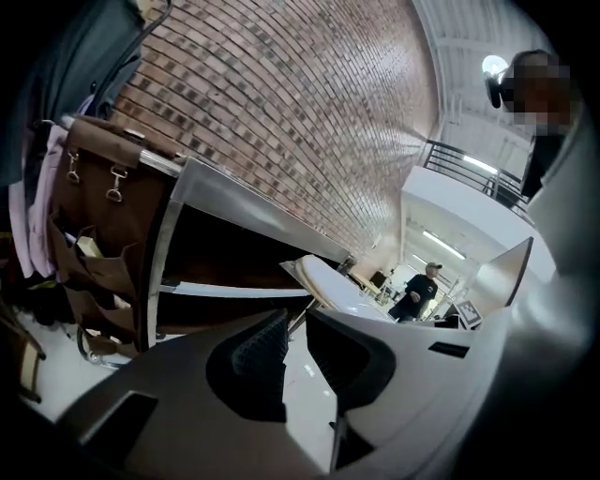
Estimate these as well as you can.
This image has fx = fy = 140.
(1) Locate a brick wall with one point.
Solution: 280,112
